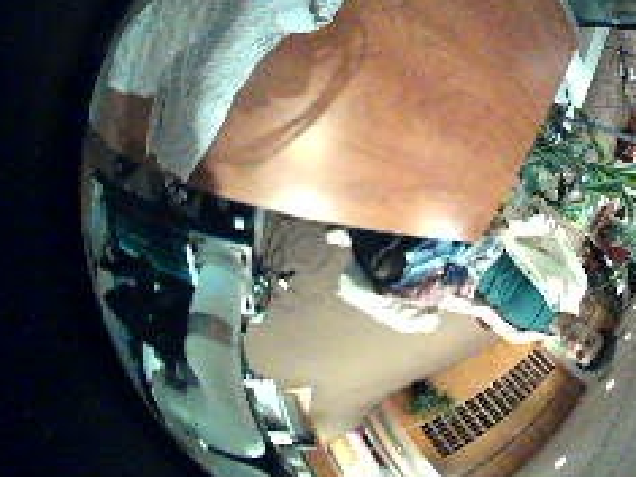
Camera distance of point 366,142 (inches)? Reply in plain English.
Around 9.9 inches.
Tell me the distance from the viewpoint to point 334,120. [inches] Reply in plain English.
Roughly 9.3 inches from the viewpoint.
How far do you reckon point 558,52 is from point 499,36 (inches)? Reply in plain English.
Approximately 8.0 inches.
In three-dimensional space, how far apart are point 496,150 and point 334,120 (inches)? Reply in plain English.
Best guess: 11.7 inches.
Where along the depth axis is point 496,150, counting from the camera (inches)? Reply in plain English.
It's roughly 9.5 inches from the lens.
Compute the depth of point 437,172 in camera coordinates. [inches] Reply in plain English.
It's roughly 10.8 inches from the lens.
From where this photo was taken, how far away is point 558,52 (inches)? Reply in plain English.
Roughly 3.2 inches.
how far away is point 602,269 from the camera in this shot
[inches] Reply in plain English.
Estimated at 58.6 inches.
